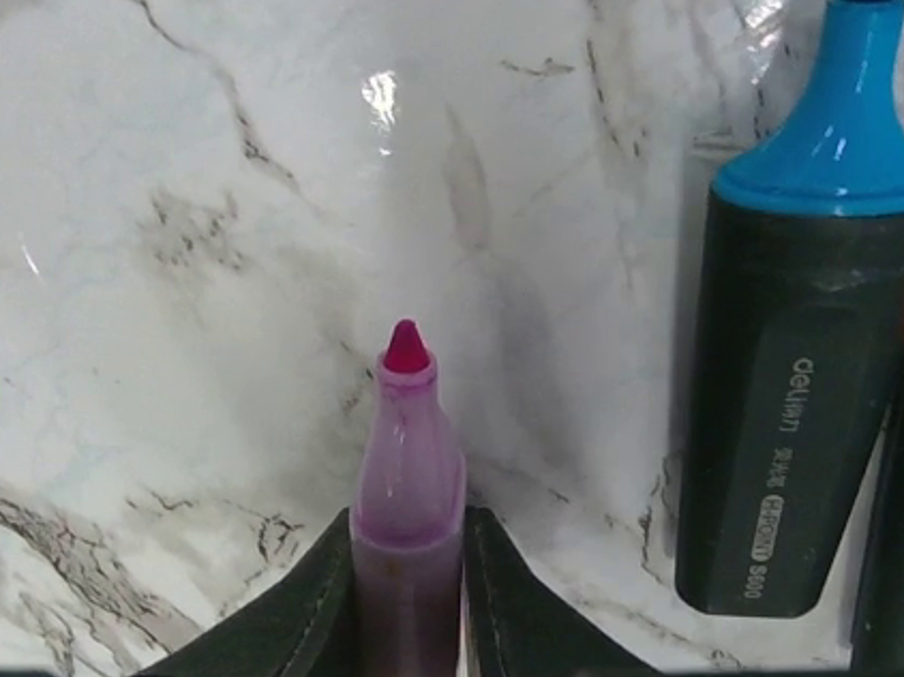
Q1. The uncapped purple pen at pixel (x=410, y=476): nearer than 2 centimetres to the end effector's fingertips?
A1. Nope.

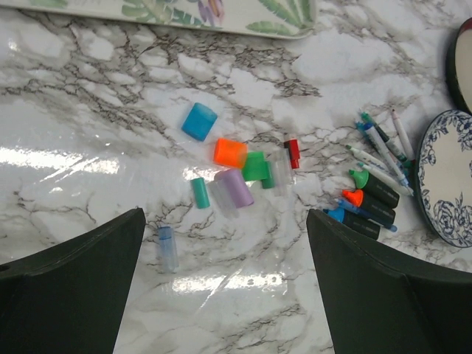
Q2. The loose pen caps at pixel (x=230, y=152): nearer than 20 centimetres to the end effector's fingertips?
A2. Yep.

